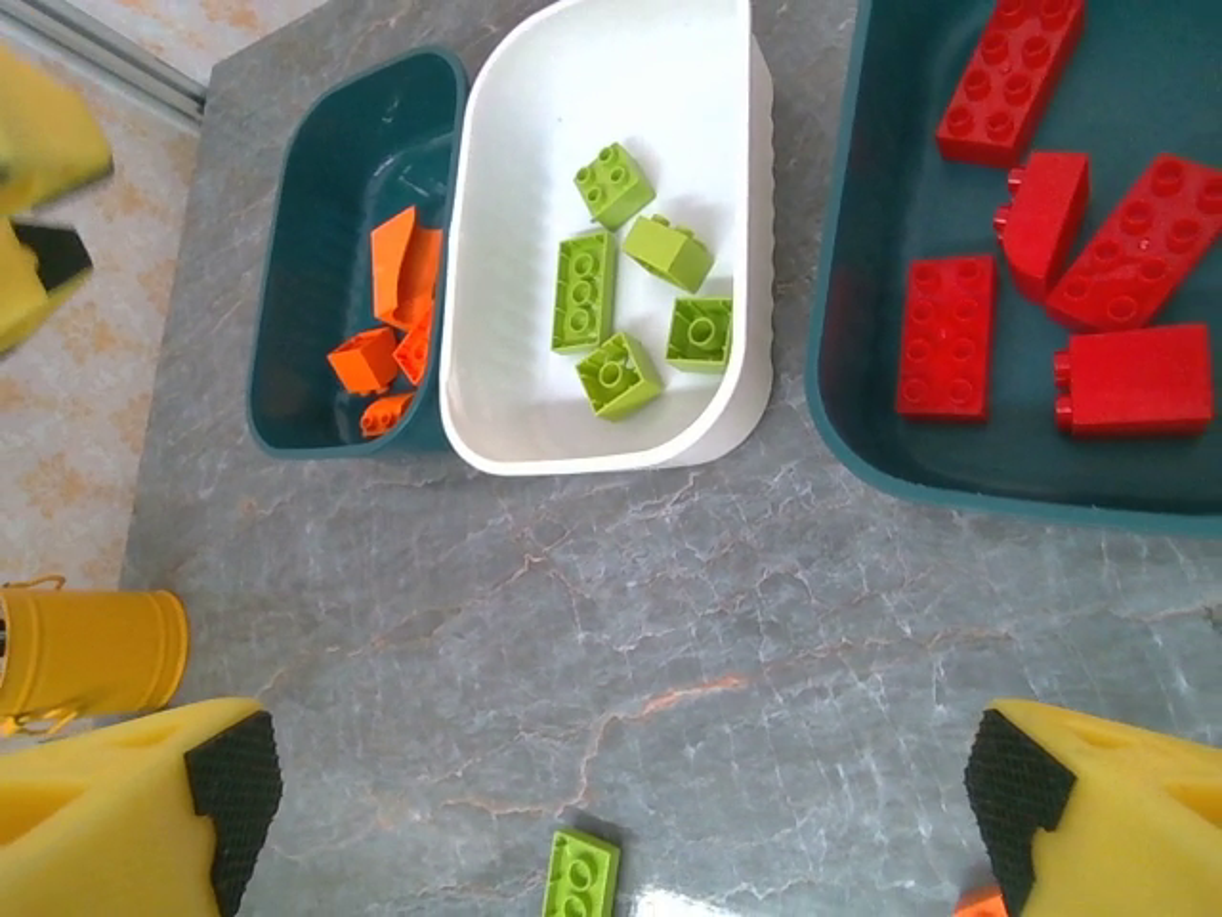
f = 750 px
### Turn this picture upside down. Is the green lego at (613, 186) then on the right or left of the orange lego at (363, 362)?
left

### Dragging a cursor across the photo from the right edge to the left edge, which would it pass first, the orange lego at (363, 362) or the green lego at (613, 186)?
the green lego

